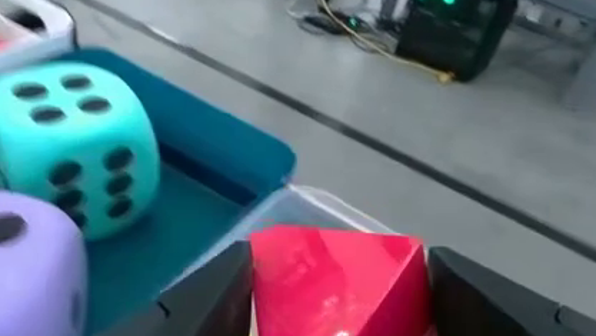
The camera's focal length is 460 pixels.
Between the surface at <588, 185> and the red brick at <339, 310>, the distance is 2.42m.
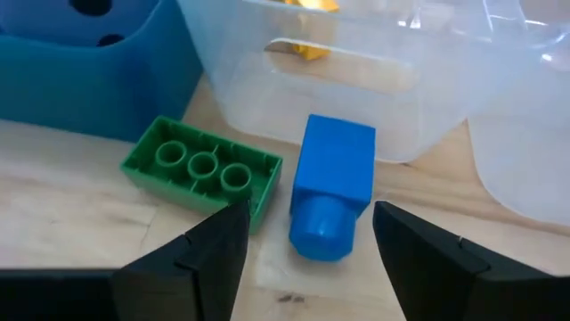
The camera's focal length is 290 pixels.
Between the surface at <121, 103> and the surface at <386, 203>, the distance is 0.12m.
